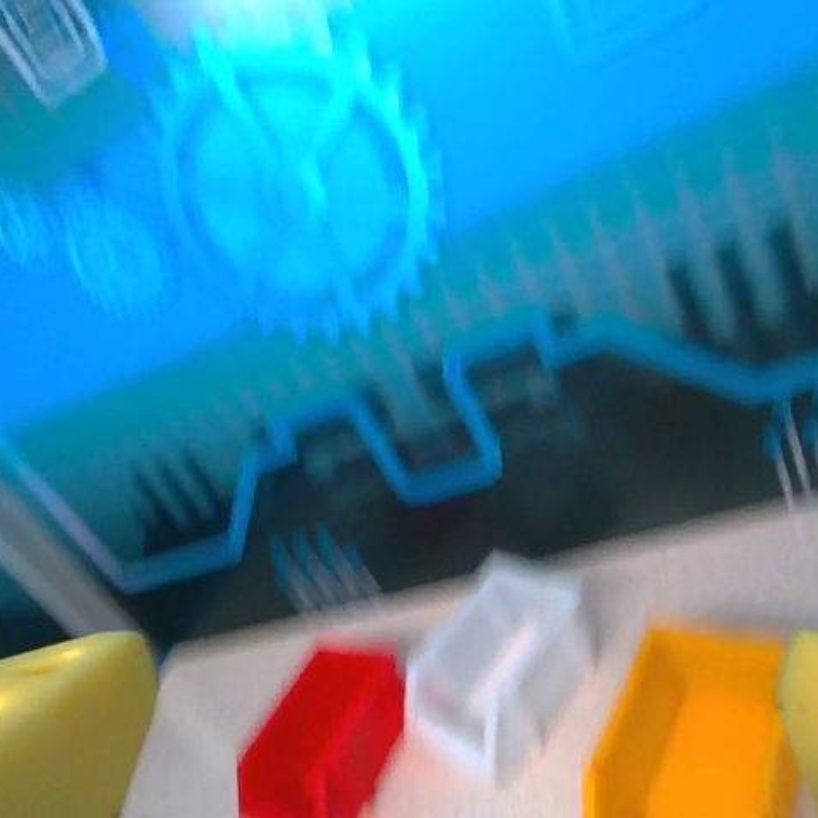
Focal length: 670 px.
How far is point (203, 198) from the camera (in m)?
0.648
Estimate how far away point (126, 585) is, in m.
0.956
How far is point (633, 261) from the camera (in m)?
0.611
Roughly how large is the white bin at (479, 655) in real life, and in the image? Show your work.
Actual size ≈ 19.2 cm
Edges: (443, 752), (557, 575)
Apparent size = √((557 − 443)² + (752 − 575)²) = 211 px
